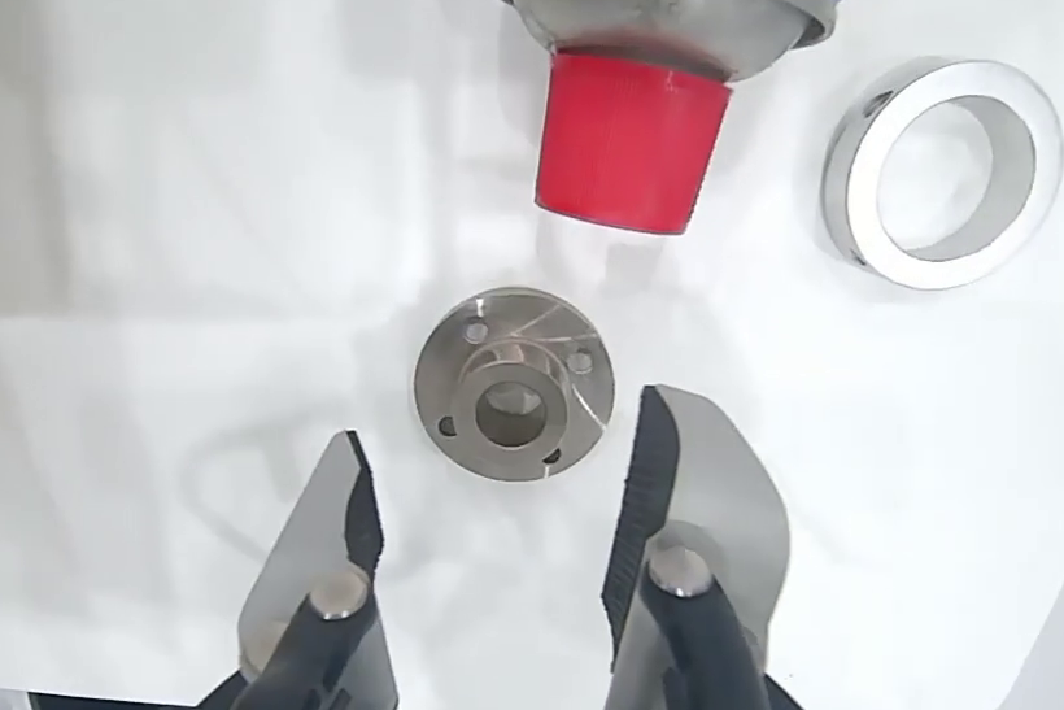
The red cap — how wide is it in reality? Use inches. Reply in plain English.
The width across the red cap works out to 1.3 in.
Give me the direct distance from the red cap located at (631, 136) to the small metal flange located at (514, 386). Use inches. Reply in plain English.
Taking depth into account, the red cap and the small metal flange are 3.2 in apart.
